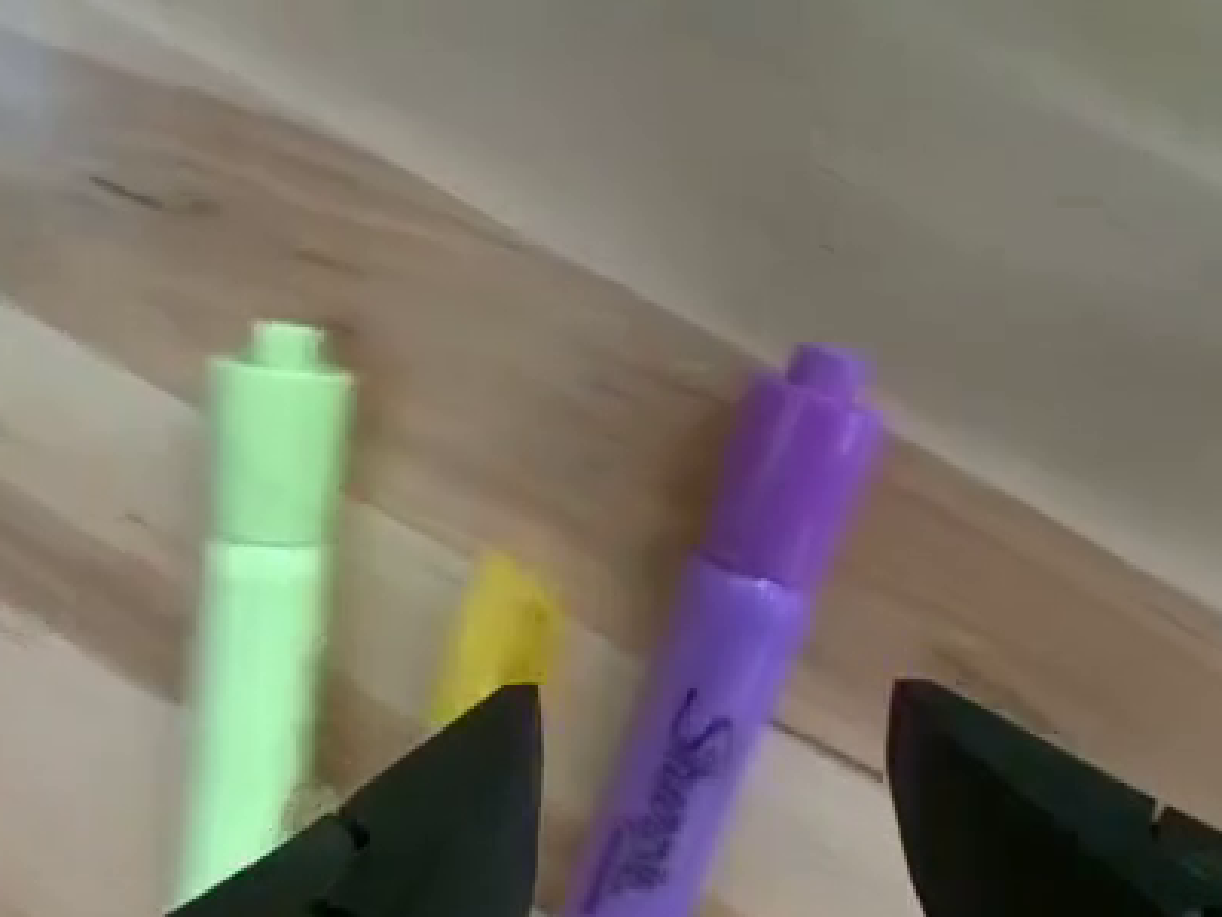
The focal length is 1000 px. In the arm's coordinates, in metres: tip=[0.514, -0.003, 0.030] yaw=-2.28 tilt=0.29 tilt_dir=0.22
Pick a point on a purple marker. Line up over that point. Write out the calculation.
Purple marker: at (801, 456)
Spot straight below the gripper: (747, 675)
Offset right in the image ≈ 0.006 m
Offset up in the image ≈ 0.027 m
Image right, in the arm's axes = (cos(yaw), sin(yaw)) = (cos(-2.28), sin(-2.28)) = (-0.651, -0.759)
Image up, in the arm's axes = (-sin(yaw), cos(yaw)) = (0.759, -0.651)
Move = offset right × image right + offset up × image up = 0.006 × (-0.651, -0.759) + 0.027 × (0.759, -0.651) = (0.017, -0.022) m
Goal = tip + move = (0.514, -0.003) + (0.017, -0.022) = (0.531, -0.025) m
Distance to move = √(0.017² + (-0.022)²) = 0.028 m
Lined up to begin with (within 0.02 m)? 0.028 ≥ 0.02, so no
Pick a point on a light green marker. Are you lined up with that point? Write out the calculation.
Light green marker: at (285, 392)
Spot straight below the gripper: (747, 675)
Offset right in the image ≈ -0.063 m
Offset up in the image ≈ 0.035 m
Image right, in the arm's axes = (cos(yaw), sin(yaw)) = (cos(-2.28), sin(-2.28)) = (-0.651, -0.759)
Image up, in the arm's axes = (-sin(yaw), cos(yaw)) = (0.759, -0.651)
Move = offset right × image right + offset up × image up = -0.063 × (-0.651, -0.759) + 0.035 × (0.759, -0.651) = (0.068, 0.025) m
Goal = tip + move = (0.514, -0.003) + (0.068, 0.025) = (0.582, 0.022) m
Distance to move = √(0.068² + 0.025²) = 0.072 m
Lined up (within 0.02 m)? 0.072 ≥ 0.02, so no
